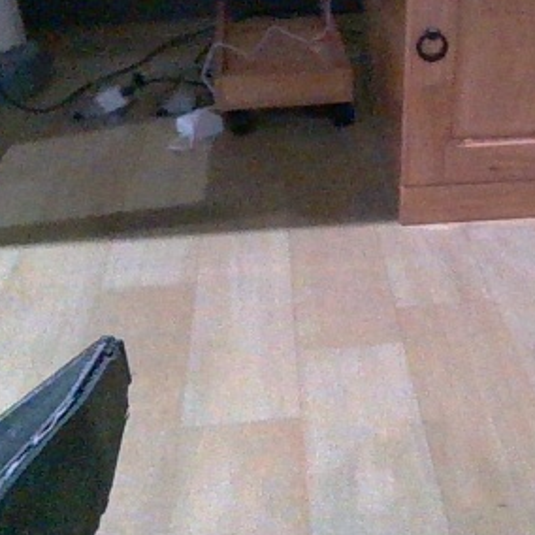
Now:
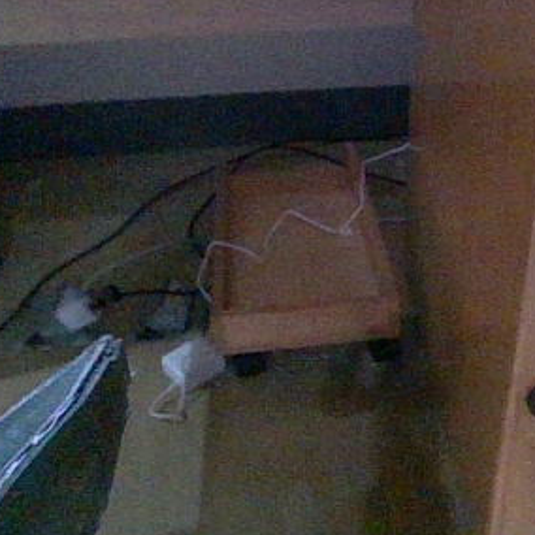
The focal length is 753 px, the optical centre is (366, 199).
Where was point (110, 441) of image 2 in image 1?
on the gripper
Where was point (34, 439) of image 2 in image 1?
on the gripper
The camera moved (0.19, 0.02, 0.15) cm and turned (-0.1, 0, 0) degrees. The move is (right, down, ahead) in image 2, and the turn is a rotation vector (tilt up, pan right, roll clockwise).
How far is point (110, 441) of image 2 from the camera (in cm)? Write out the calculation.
In image 1: it moves with the camera, so can't triangulate
Estimated depth: about 9.4 cm
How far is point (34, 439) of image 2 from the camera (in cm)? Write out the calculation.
In image 1: it moves with the camera, so can't triangulate
Estimated depth: about 7.8 cm
